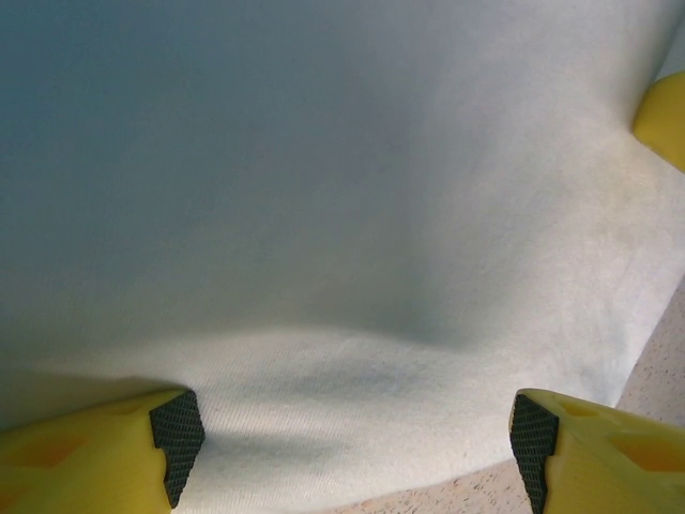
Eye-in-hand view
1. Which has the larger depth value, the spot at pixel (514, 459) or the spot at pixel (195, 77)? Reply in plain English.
The spot at pixel (514, 459), it's more distant.
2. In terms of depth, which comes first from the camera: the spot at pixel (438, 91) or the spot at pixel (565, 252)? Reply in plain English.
Looks like the spot at pixel (438, 91).
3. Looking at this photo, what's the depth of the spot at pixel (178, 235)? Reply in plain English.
The camera is 0.081 m from the spot at pixel (178, 235).
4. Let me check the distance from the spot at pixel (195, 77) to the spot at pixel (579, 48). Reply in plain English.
Estimated: 0.109 m.
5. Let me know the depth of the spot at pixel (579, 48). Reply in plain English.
Depth: 0.119 m.
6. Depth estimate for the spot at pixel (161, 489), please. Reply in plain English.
0.081 m from the camera.
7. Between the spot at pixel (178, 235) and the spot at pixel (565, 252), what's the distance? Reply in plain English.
It's about 0.136 m.
